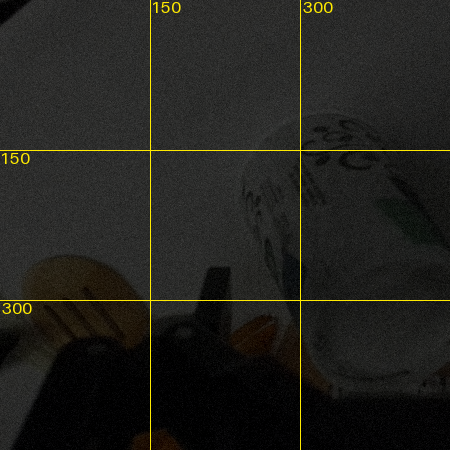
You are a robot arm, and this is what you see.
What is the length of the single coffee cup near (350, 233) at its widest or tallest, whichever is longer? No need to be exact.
5 in
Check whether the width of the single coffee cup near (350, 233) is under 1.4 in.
no
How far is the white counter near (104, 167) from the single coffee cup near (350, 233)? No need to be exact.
5 in
